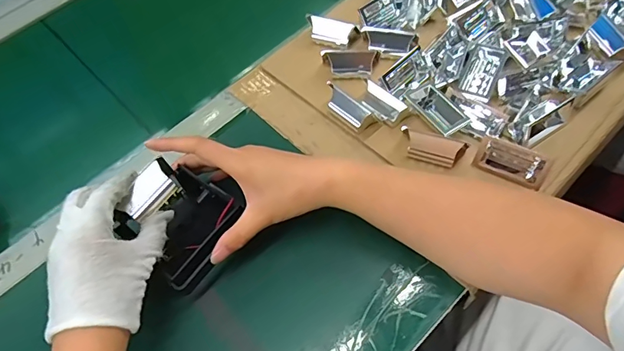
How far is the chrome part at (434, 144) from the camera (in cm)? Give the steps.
Opposite edges: (400, 128), (468, 147)
True size ≈ 6.9 cm
Size in the image = √((468 - 400)² + (147 - 128)²) = 71 px
Focal length ≈ 440 px
Distance from the camera = focal length × true size / size in the image = 440 × 6.9 / 71 = 42.8 cm
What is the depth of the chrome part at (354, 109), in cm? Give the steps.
Opposite edges: (326, 83), (377, 121)
True size ≈ 6.7 cm
Size in the image = √((377 - 326)² + (121 - 83)²) = 64 px
Distance from the camera = focal length × true size / size in the image = 440 × 6.7 / 64 = 46.1 cm
